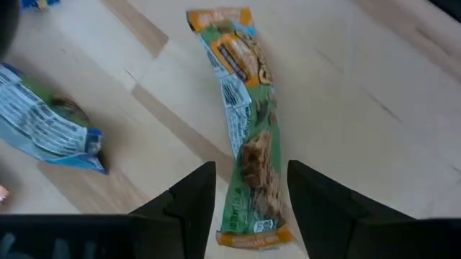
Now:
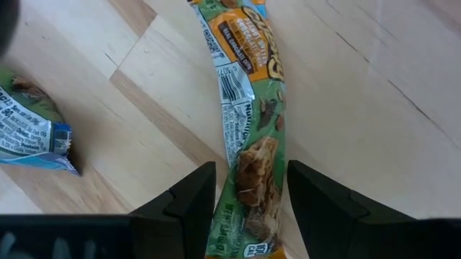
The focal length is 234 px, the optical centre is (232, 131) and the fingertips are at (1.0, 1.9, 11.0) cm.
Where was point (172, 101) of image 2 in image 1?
[184, 109]
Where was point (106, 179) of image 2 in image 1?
[128, 177]
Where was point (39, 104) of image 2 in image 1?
[75, 115]
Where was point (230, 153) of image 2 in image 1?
[236, 148]
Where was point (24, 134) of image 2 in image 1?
[66, 139]
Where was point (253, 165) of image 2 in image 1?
[254, 154]
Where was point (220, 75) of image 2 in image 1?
[222, 85]
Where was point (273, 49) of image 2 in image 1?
[261, 61]
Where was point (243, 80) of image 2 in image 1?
[240, 87]
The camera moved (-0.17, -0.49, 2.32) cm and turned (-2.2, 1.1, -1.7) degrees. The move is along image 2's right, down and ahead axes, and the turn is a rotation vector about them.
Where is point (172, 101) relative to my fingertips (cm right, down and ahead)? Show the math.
Same point in image 1: (184, 109)
Lens distortion: small
Without the rotation = (184, 109) rotated by (2.2, -1.1, 1.7) degrees = (180, 98)
Disparity in x = 180 − 172 = 8 px, too small to triangulate
Depth ≈ 11.8 cm
Right of the camera = (x − centre x) × depth / focal length = (172 − 232) × 11.8 / 234 = -3.0 cm
Down from the camera = (y − centre y) × depth / focal length = (101 − 131) × 11.8 / 234 = -1.5 cm
Offset = (right, down, depth) − fingertips = (-3.0, -1.5, 11.8) − (1.0, 1.9, 11.0) = (-4.0, -3.4, 0.8) cm
Would closing now pinch that exact spot? no
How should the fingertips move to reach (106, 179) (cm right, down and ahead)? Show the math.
Same point in image 1: (128, 177)
Lens distortion: small
Without the rotation = (128, 177) rotated by (2.2, -1.1, 1.7) degrees = (122, 165)
Disparity in x = 122 − 106 = 16 px
Pixels from centre = 122 − 232 = -110 px
Depth = (focal length × move right − pixels from centre × move ahead) / disparity = (234 × (-0.17) − (-110) × 2.32) / 16 = (-39.78 − (-255.2)) / 16 = 215.42 / 16 = 13.5 cm
Right of the camera = (x − centre x) × depth / focal length = (106 − 232) × 13.5 / 234 = -7.3 cm
Down from the camera = (y − centre y) × depth / focal length = (179 − 131) × 13.5 / 234 = 2.8 cm
Offset = (right, down, depth) − fingertips = (-7.3, 2.8, 13.5) − (1.0, 1.9, 11.0) = (-8.3, 0.9, 2.5) cm
Would closing now pinch that exact spot? no
